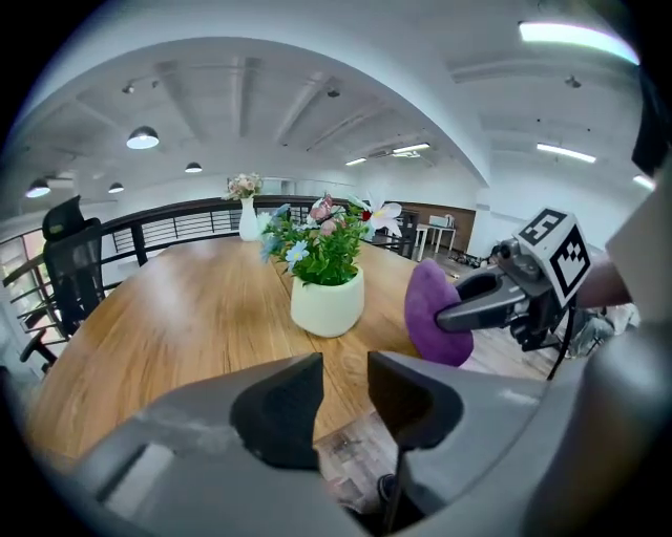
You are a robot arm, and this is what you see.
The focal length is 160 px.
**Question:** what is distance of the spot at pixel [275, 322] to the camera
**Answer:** Approximately 23.3 cm

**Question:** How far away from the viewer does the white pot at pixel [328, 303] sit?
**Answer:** Approximately 19.6 cm

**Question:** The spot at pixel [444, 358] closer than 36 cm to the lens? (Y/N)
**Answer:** Y

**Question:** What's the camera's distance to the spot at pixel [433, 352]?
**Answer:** Approximately 17.0 cm

